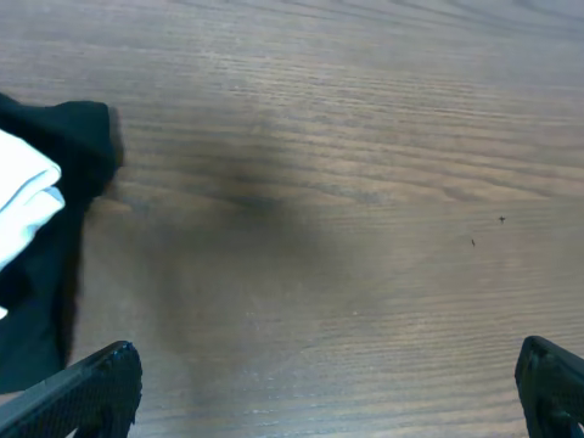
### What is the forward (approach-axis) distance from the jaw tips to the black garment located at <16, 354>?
7.6 centimeters

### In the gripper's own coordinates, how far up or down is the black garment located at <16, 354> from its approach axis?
7.6 centimeters down

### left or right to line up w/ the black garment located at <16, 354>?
left

